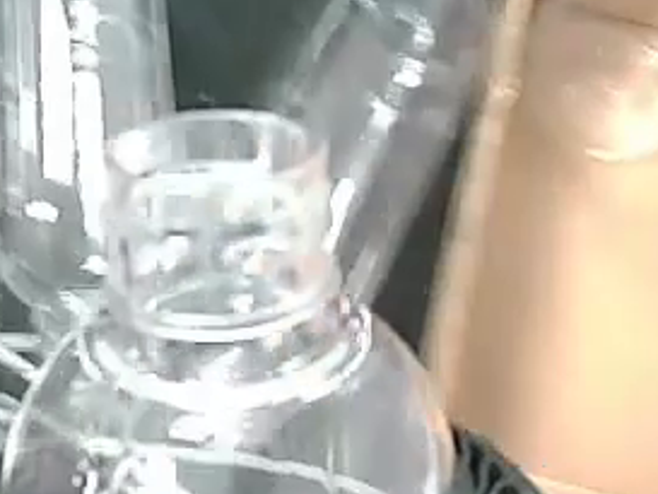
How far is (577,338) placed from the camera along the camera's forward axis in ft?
0.969

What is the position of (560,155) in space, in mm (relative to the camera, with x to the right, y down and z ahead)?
(66, -26, 317)

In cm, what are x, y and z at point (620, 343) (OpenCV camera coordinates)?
(7.9, 2.6, 29.6)

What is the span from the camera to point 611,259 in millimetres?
308

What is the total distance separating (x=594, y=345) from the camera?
295 millimetres

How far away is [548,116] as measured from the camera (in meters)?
0.316

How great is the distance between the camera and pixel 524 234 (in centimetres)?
30.3

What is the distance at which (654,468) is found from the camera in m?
0.277

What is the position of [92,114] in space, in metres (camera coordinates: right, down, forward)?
(-0.055, -0.031, 0.255)

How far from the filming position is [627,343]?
11.68 inches

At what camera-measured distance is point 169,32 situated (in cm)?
30.6

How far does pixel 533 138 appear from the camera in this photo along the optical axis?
0.317 m
